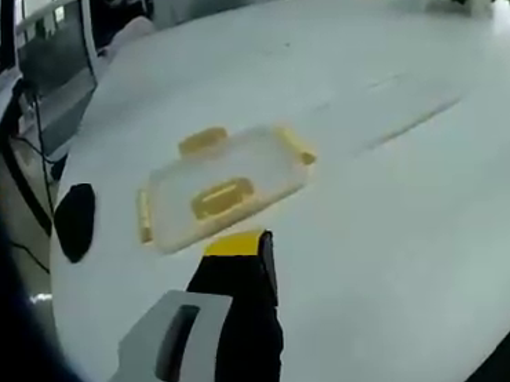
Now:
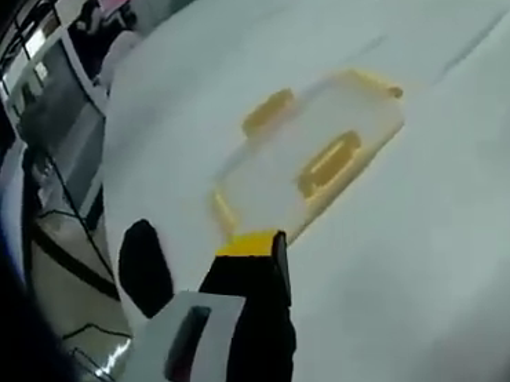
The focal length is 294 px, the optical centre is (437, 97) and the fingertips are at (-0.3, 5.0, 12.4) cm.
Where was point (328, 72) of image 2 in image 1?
[264, 123]
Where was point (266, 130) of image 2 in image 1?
[195, 156]
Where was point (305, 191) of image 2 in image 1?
[197, 214]
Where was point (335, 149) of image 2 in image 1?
[227, 189]
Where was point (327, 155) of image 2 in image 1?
[219, 191]
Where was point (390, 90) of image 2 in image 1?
[303, 155]
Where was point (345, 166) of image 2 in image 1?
[235, 205]
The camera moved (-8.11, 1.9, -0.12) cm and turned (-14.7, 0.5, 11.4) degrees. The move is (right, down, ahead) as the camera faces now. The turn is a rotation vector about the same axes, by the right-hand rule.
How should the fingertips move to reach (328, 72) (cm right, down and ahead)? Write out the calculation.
Match in image 1: (264, 123)
Lens distortion: too large to triangulate
Estimated depth ≈ 31.3 cm
Right of the camera ≈ -12.2 cm
Down from the camera ≈ -2.8 cm
From the fingertips = (right, down, depth) - fingertips = (-12.2, -2.8, 31.3) - (-0.3, 5.0, 12.4) = (-11.9, -7.8, 18.9) cm
Between the fingers? no
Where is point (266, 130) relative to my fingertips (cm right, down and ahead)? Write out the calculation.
Match in image 1: (195, 156)
Lens distortion: too large to triangulate
Estimated depth ≈ 24.1 cm
Right of the camera ≈ -16.1 cm
Down from the camera ≈ 3.1 cm
From the fingertips = (right, down, depth) - fingertips = (-16.1, 3.1, 24.1) - (-0.3, 5.0, 12.4) = (-15.8, -1.9, 11.7) cm
Between the fingers? no
